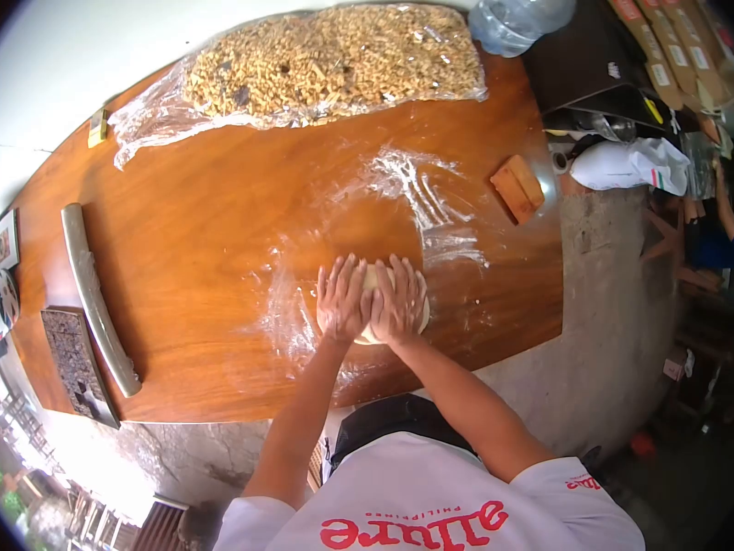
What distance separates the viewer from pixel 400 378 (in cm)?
61.1

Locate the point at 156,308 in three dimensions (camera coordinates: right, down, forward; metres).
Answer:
(-0.493, 0.077, 0.526)

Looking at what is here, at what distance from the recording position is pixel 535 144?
539 millimetres

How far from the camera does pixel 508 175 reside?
1.742 feet

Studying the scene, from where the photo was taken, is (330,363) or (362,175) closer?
(330,363)

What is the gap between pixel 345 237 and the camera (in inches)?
21.22

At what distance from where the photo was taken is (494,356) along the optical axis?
649 millimetres

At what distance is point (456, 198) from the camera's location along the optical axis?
54.9 centimetres

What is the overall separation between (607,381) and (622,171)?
1850 mm

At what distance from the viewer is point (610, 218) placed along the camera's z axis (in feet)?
4.789

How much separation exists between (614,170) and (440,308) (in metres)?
1.401

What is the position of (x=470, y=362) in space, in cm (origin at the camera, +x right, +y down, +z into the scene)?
(25.4, 21.4, 64.3)

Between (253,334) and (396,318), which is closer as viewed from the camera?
(396,318)

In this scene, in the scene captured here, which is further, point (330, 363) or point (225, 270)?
point (225, 270)

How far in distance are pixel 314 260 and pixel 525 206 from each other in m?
0.475

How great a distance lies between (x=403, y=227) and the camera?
1.792 feet

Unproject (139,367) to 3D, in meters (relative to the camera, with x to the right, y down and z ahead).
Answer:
(-0.616, 0.250, 0.551)

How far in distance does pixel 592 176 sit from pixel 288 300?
1.728 metres

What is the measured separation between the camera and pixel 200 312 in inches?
21.27

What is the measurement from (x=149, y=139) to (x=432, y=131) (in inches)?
24.19

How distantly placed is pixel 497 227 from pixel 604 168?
125.7 centimetres
